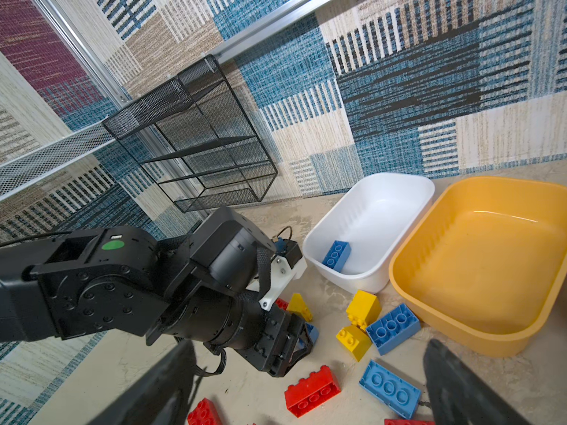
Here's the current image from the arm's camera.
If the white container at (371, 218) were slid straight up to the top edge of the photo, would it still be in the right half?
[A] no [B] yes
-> [B]
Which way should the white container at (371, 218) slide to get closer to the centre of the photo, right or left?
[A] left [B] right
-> [A]
